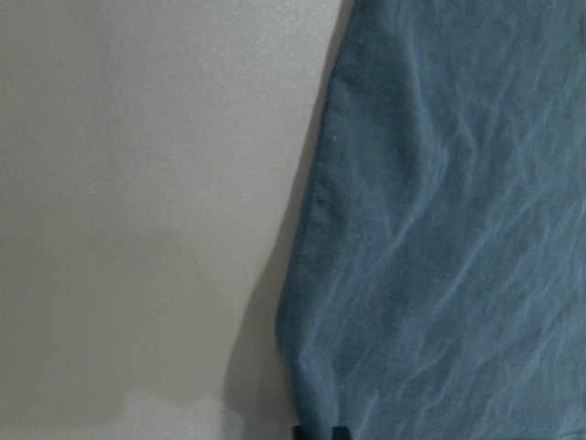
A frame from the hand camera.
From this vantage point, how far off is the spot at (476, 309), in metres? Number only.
0.211
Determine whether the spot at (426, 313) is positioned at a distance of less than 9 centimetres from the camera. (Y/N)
N
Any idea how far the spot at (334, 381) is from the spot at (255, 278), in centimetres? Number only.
5.6
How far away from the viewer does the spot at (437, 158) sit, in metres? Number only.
0.175
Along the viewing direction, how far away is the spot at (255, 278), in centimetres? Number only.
14.3
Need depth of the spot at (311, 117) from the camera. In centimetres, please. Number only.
14.4
